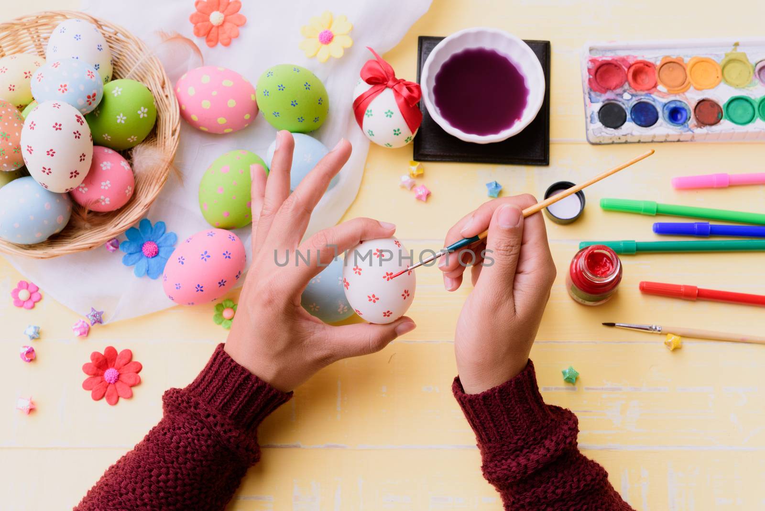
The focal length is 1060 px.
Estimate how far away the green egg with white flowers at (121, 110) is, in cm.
71.8
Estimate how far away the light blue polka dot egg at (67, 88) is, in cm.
69.7
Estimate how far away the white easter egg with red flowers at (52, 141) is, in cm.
68.3
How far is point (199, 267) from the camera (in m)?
0.70
